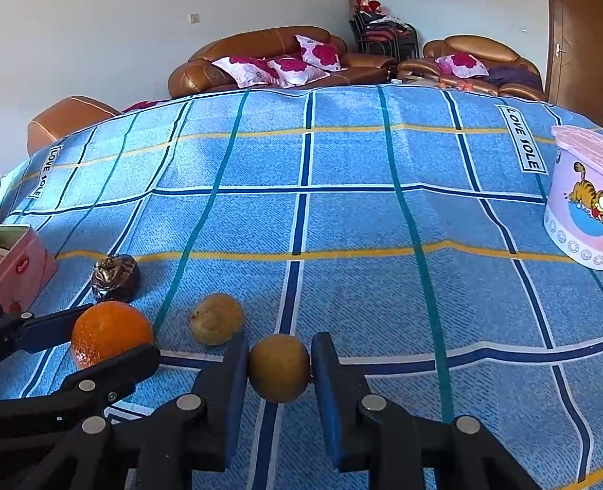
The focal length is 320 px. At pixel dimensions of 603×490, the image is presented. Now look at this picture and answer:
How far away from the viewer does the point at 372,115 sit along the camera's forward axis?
11.87 inches

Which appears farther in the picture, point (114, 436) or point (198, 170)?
point (198, 170)

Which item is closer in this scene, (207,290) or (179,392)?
(179,392)

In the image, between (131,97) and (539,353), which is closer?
(539,353)

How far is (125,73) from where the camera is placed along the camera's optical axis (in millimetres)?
1871

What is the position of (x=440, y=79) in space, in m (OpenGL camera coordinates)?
(1.335, 1.568, -2.496)

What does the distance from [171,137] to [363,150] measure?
0.699 feet

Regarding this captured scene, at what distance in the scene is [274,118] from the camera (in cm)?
31.4

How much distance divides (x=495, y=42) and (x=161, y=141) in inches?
149.45

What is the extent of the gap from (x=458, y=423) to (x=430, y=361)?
0.075 metres

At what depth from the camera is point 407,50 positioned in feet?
10.223

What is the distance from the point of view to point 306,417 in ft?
0.406

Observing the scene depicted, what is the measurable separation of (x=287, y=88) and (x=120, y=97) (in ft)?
4.156

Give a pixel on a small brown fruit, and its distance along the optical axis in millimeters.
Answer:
(280, 367), 105 millimeters

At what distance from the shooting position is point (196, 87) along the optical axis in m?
2.051

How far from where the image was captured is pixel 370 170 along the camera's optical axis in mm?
273

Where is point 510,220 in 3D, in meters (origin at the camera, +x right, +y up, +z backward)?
(0.171, 0.022, -0.217)

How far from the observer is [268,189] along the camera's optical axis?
265 millimetres
